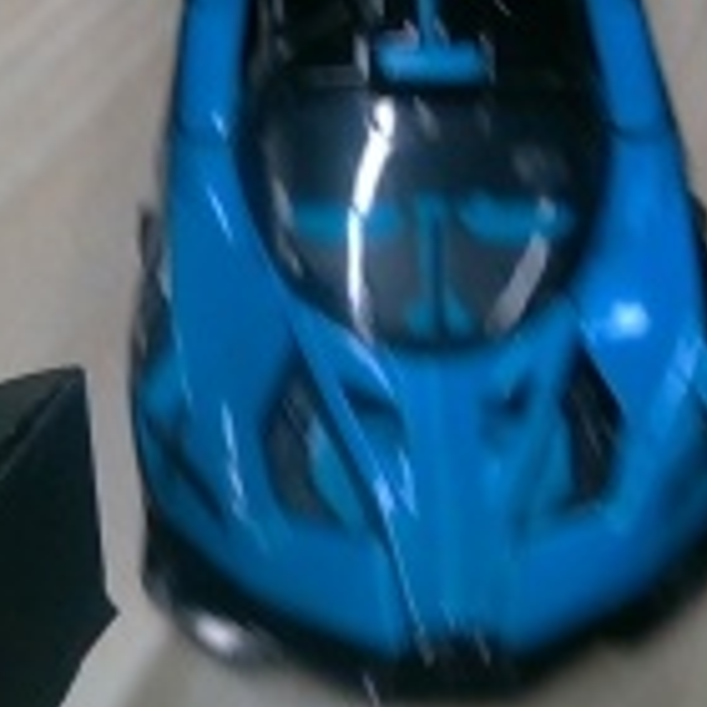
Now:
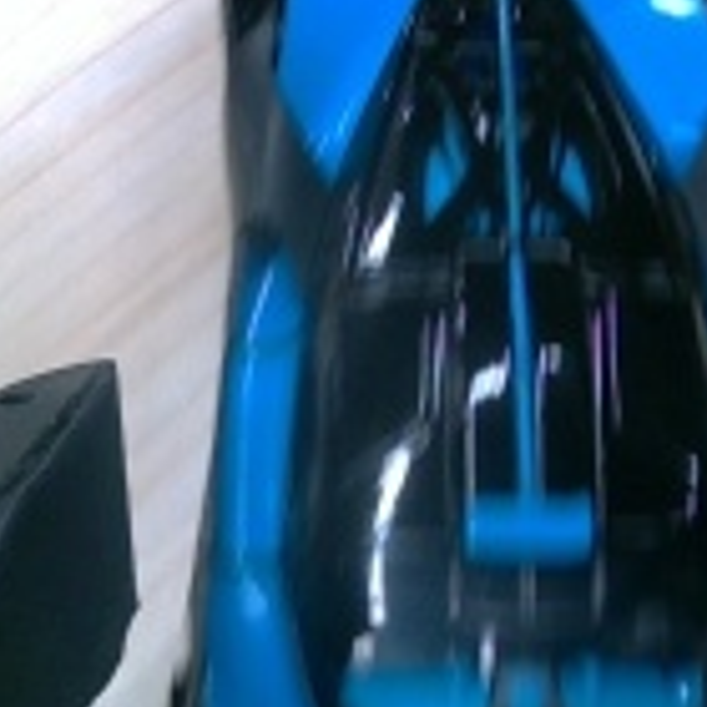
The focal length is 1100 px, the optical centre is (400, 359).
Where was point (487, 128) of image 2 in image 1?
moved
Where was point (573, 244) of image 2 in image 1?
moved
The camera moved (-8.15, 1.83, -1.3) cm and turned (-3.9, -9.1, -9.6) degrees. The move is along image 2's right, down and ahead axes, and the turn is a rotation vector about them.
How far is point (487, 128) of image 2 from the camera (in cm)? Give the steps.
Same point in image 1: it moved, so can't triangulate
Depth ≈ 12.1 cm
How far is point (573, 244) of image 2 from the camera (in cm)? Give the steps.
Same point in image 1: it moved, so can't triangulate
Depth ≈ 11.4 cm
